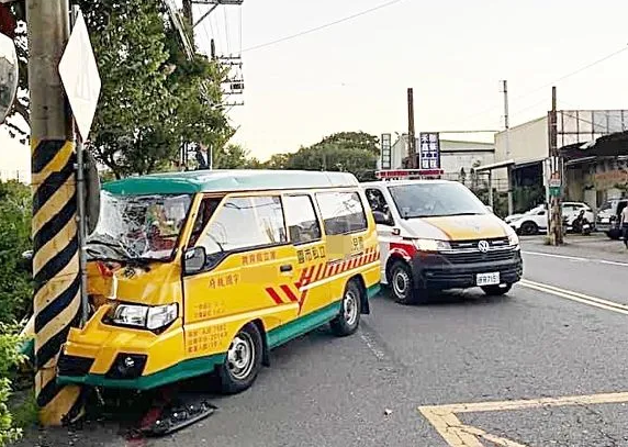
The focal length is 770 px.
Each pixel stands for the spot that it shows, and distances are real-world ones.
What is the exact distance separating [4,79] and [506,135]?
46245 millimetres

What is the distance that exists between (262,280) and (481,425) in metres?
2.30

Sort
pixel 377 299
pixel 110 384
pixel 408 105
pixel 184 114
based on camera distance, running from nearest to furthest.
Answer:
pixel 110 384, pixel 377 299, pixel 184 114, pixel 408 105

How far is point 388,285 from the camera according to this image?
1229cm

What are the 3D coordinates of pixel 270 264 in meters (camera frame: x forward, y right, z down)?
(7.03, -0.39, 0.37)

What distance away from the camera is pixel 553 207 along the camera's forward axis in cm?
2967

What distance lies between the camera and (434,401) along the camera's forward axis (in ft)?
20.6

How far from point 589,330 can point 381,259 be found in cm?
375

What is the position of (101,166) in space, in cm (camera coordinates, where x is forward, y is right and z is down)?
(1739, -477, -128)

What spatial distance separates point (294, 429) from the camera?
5632 mm

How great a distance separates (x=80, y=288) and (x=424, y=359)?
354 cm

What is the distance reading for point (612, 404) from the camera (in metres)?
6.04

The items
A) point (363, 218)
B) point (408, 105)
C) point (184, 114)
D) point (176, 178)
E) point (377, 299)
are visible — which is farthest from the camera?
point (408, 105)

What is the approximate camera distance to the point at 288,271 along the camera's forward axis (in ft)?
24.0

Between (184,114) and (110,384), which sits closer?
(110,384)

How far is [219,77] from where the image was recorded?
24884mm

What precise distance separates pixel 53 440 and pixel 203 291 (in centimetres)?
153

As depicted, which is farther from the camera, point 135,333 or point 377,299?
point 377,299

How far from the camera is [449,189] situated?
12.4m

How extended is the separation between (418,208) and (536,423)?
6.59 m

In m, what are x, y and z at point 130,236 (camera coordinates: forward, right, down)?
(6.47, -1.54, 0.11)

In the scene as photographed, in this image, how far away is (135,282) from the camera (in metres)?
5.85

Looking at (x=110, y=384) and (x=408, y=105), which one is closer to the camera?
(x=110, y=384)
